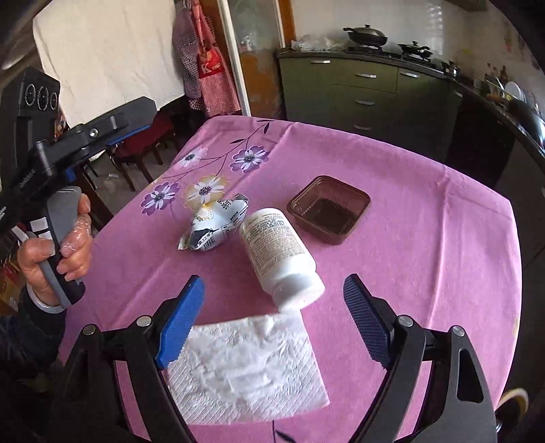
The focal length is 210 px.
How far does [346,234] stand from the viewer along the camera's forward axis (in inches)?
7.24

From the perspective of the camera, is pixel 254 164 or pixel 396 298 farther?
pixel 254 164

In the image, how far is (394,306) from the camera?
15.1cm

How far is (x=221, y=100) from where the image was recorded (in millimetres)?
1058

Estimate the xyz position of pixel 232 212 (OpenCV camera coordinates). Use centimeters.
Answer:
(-3.8, -1.3, 20.8)

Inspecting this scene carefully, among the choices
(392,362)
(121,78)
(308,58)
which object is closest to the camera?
(392,362)

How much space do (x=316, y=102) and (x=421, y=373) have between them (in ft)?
5.54

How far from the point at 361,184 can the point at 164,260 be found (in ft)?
0.85

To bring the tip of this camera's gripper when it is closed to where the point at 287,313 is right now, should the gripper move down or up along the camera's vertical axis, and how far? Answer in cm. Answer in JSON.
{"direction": "down", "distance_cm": 3.3}

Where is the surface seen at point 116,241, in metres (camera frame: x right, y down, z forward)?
(-0.230, 0.025, 0.252)

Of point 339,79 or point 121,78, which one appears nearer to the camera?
point 121,78

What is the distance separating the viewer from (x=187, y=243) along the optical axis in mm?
195

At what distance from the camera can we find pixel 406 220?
0.20 metres

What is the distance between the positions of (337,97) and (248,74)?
692 millimetres

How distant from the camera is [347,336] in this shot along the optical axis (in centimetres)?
14.4

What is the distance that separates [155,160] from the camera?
76.12 inches

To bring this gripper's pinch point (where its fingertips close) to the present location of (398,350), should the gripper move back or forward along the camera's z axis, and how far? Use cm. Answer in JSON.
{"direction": "back", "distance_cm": 7.4}

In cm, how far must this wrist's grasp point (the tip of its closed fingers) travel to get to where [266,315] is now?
5.2

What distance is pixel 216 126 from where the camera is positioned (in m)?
0.41

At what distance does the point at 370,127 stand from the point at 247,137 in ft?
4.67

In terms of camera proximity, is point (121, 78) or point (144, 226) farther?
point (121, 78)

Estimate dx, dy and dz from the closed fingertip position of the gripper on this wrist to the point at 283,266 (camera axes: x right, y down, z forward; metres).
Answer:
(0.008, -0.007, 0.019)

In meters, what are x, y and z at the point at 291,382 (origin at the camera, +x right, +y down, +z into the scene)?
(0.016, 0.119, 0.126)

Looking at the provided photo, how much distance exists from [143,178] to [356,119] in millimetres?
2008

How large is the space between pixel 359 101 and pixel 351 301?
1.60 m

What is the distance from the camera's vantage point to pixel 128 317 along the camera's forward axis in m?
0.17

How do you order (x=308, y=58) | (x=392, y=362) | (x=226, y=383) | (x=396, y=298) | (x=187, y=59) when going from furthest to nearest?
(x=308, y=58) → (x=187, y=59) → (x=396, y=298) → (x=226, y=383) → (x=392, y=362)
